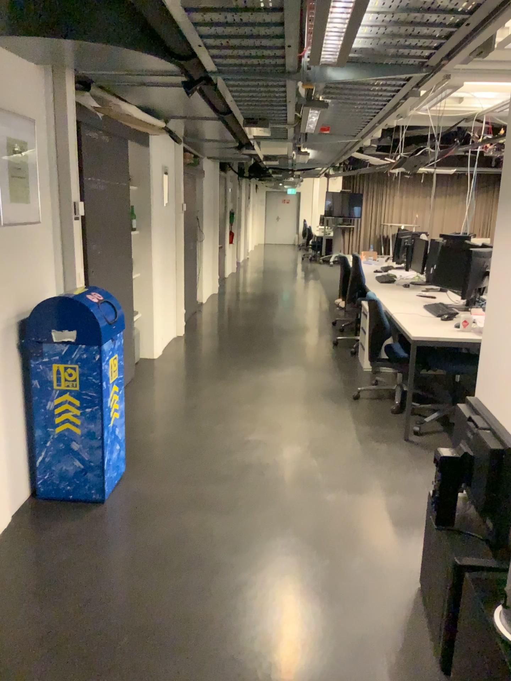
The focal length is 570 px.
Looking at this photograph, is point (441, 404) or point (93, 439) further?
point (441, 404)

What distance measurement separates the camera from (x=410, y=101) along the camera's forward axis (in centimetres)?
324

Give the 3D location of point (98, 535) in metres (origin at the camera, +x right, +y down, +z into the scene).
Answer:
(-0.73, 0.94, 2.65)

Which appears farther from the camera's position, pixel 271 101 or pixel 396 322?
pixel 396 322

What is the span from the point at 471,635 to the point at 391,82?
2388 mm

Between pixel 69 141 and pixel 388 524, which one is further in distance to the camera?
pixel 69 141

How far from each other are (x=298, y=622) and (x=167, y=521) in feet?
2.93

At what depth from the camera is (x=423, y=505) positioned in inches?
117

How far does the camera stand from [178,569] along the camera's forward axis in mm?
2420

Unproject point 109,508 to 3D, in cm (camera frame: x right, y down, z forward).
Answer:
(-74, 89, 289)

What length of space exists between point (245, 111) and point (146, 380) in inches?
95.2

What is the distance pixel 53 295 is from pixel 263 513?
63.4 inches

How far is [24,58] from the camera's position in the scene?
8.54 ft

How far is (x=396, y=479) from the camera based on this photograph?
3.28 metres

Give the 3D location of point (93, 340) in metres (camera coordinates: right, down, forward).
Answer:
(-0.80, 0.04, 2.81)

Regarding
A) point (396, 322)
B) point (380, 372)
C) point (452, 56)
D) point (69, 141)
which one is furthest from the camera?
point (380, 372)

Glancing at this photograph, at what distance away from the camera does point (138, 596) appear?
225cm

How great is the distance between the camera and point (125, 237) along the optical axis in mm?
4398

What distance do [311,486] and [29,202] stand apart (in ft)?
6.89

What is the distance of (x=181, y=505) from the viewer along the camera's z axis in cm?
293

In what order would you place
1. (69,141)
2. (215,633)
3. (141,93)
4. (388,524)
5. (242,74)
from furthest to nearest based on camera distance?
(141,93), (69,141), (388,524), (242,74), (215,633)

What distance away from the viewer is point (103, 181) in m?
4.00

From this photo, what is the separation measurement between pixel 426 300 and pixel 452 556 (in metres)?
3.03
